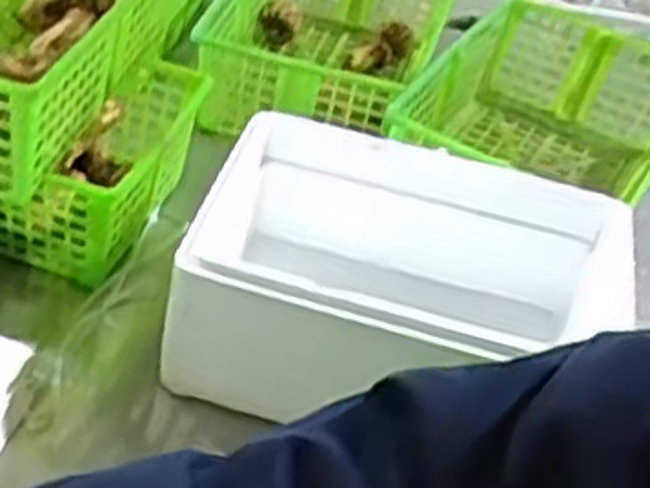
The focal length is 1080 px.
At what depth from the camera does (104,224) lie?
2.490 ft

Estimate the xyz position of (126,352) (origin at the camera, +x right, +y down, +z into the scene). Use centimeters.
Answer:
(-14.3, 7.8, 76.9)

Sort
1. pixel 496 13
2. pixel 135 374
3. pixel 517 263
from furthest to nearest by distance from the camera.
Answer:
pixel 496 13 > pixel 517 263 > pixel 135 374

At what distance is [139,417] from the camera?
74.0 cm

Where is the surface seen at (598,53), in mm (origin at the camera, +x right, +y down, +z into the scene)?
(258, -182, 1098)

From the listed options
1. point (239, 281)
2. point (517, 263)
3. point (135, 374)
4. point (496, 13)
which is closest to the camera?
point (239, 281)

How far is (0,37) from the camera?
0.880 m

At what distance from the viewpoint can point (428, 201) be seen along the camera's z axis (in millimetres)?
842

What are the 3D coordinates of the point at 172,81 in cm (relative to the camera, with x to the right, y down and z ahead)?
(-12.5, -13.3, 88.2)

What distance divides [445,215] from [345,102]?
148mm

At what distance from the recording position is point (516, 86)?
1.110m

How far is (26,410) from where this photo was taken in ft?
2.297

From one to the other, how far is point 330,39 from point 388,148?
1.134 ft

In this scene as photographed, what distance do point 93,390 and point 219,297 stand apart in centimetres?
12.7

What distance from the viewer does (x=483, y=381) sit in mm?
374

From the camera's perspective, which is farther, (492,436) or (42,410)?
(42,410)

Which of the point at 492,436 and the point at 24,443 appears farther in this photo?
the point at 24,443

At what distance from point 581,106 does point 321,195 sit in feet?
1.144

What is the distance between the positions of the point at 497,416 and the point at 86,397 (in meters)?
0.434

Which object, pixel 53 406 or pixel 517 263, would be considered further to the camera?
pixel 517 263

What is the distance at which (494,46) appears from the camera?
1.127 meters

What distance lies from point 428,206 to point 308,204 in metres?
0.093

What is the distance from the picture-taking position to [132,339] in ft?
2.554
